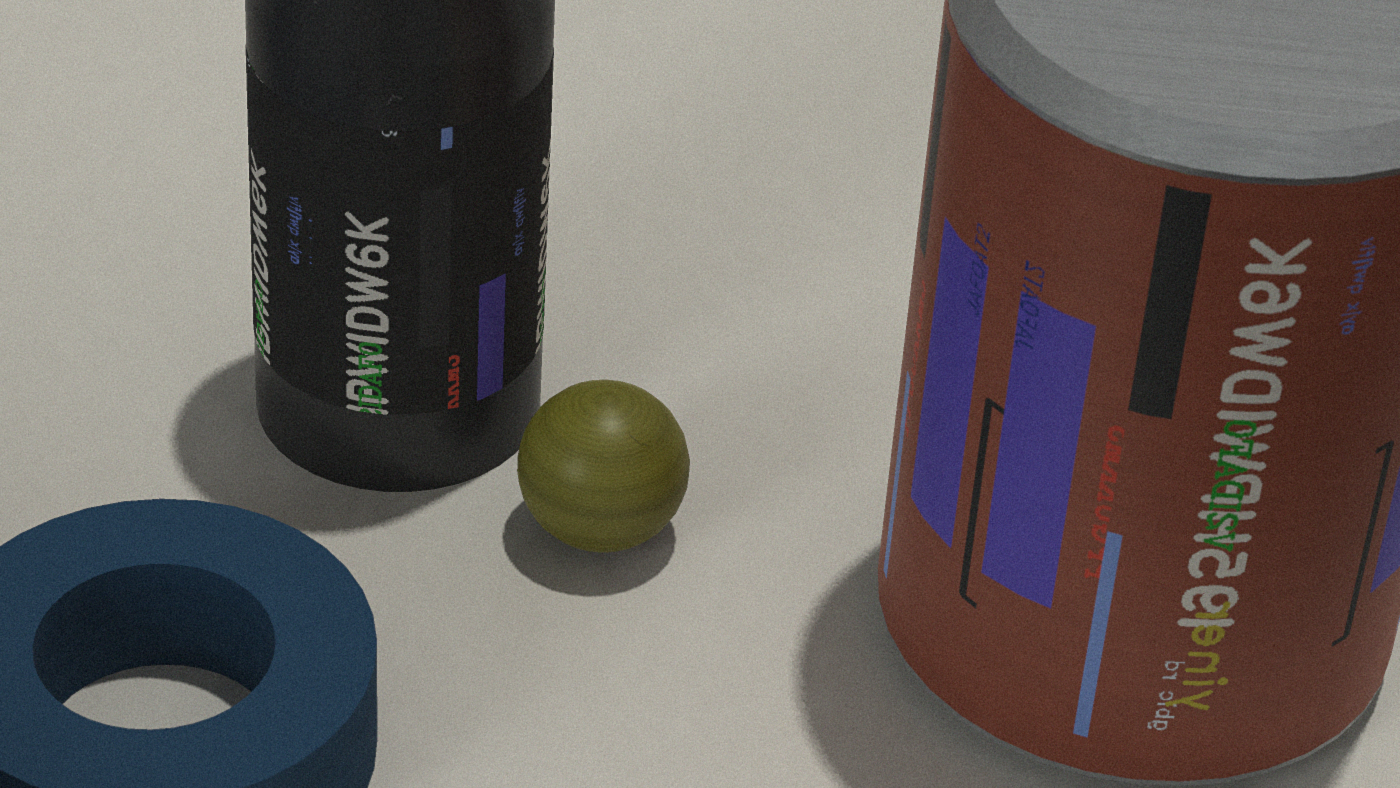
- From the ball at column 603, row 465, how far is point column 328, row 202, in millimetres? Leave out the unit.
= 54
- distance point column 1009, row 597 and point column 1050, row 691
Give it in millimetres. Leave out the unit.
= 15
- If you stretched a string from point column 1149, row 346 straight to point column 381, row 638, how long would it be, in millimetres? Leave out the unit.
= 127
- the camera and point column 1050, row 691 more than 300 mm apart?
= Yes
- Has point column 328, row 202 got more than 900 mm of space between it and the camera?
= No
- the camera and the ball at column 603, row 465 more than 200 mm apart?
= Yes
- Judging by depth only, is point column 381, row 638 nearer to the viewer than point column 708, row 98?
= Yes
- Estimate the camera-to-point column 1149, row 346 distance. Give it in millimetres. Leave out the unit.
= 447
